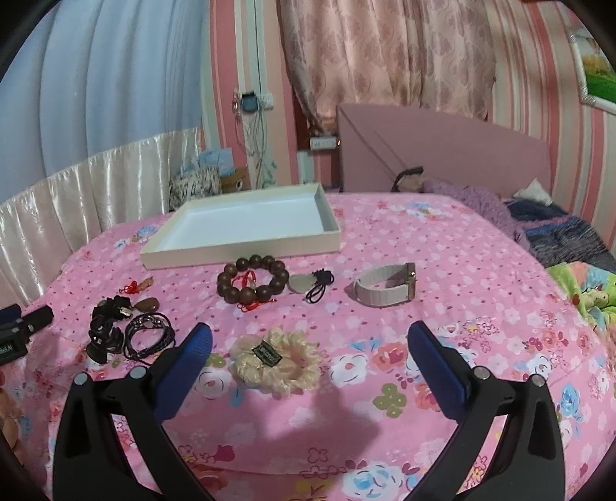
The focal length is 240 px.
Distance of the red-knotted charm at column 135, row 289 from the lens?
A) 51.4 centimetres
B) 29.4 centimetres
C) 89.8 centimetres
B)
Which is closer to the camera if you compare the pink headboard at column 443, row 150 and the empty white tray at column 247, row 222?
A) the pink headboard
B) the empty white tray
B)
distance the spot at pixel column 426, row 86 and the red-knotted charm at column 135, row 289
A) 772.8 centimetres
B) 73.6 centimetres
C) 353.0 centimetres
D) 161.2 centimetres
D)
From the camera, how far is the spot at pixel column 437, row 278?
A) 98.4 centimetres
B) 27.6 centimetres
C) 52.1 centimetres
B)
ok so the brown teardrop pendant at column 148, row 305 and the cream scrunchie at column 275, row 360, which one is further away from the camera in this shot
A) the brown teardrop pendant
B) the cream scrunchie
A)
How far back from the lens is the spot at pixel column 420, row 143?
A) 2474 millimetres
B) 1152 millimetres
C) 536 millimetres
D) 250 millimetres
B)
